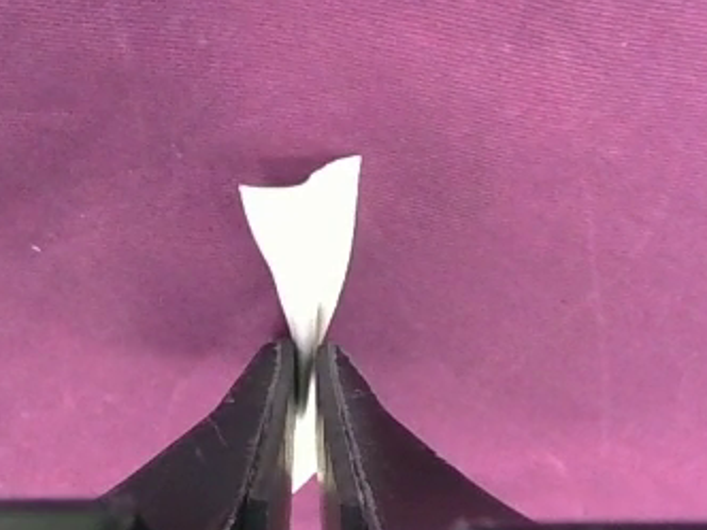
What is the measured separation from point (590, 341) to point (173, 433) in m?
0.09

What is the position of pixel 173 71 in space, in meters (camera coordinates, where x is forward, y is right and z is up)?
(0.119, -0.026, 0.028)

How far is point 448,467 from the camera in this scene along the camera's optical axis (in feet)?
0.30

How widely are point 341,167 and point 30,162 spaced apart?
0.156 ft

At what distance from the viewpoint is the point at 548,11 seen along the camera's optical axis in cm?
11.7

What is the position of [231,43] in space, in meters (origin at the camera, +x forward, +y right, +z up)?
(0.117, -0.017, 0.031)

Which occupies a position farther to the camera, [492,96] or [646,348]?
[646,348]

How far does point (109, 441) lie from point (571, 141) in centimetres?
10.3

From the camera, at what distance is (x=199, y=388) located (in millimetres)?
156

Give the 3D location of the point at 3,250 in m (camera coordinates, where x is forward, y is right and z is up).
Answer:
(0.135, -0.058, 0.002)

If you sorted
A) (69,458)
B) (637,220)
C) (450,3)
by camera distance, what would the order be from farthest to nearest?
(69,458) > (637,220) > (450,3)

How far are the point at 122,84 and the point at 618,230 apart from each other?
0.270 feet

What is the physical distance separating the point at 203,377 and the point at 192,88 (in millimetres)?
58

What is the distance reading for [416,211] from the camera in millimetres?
136

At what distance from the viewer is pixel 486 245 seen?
0.14m

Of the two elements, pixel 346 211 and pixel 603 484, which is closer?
pixel 346 211

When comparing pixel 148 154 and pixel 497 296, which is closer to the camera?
pixel 148 154

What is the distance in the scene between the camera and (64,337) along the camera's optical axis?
146 mm

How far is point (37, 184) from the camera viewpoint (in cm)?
12.8

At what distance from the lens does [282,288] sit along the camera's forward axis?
5.56 inches

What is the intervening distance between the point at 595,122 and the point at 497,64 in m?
0.02

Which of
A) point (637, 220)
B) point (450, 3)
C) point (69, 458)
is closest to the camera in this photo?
point (450, 3)

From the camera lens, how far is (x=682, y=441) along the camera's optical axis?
0.17 m
